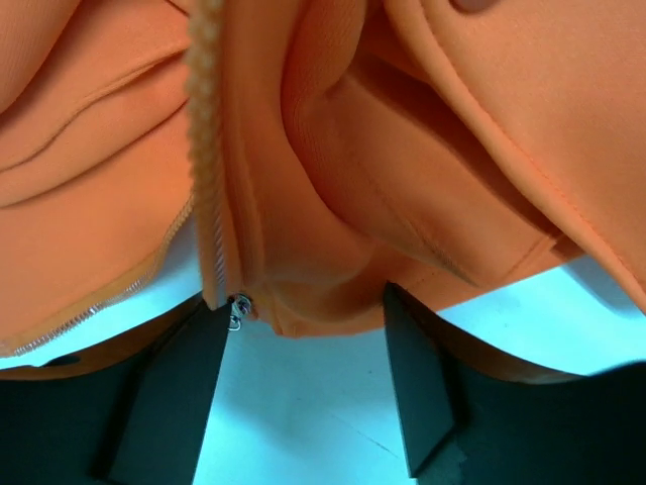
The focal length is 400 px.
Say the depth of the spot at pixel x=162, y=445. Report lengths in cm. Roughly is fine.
9
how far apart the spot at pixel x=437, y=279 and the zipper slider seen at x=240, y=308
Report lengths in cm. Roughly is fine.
8
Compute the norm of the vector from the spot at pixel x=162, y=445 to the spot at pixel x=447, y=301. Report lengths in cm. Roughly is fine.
11
